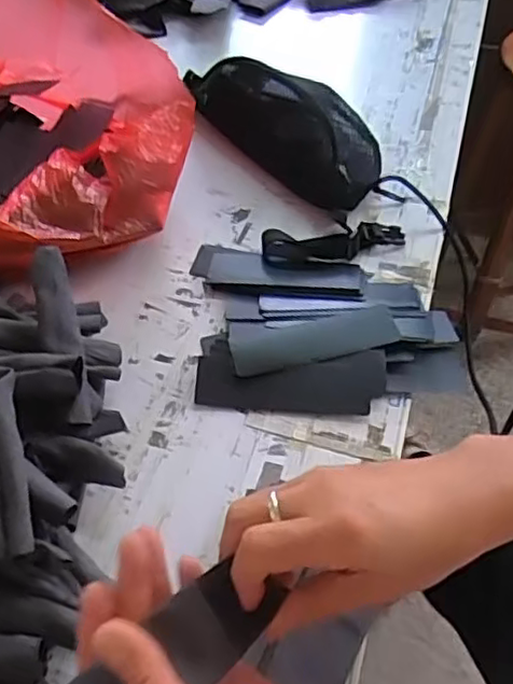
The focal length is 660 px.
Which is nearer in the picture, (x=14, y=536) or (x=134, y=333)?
(x=14, y=536)

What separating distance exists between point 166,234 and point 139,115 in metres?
0.223

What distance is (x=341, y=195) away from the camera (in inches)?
32.08

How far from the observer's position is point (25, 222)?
0.606 m

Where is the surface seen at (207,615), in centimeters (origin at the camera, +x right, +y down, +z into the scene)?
(-2.5, 13.4, 33.4)

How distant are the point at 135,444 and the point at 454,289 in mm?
1282

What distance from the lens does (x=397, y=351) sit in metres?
0.604

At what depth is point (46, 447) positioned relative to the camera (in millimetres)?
510

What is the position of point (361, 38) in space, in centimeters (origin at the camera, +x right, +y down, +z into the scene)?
(15.7, -45.4, 97.7)

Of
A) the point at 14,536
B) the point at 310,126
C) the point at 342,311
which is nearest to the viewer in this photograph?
the point at 14,536

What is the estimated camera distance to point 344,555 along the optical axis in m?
0.318

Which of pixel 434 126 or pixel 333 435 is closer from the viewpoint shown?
pixel 333 435

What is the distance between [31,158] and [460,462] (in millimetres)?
660

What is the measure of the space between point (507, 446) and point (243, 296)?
334 mm

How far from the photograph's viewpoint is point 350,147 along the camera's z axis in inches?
30.43

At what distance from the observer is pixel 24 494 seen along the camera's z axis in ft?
1.470

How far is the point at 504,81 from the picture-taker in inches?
56.38

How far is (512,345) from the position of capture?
1.579 m

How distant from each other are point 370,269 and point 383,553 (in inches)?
15.67

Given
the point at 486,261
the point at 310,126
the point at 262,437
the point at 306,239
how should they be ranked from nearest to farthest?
1. the point at 262,437
2. the point at 306,239
3. the point at 310,126
4. the point at 486,261

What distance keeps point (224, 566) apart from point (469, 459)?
0.138 m

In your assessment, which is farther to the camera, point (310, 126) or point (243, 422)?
point (310, 126)

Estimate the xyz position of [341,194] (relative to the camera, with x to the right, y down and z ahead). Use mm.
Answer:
(103, -182, 813)
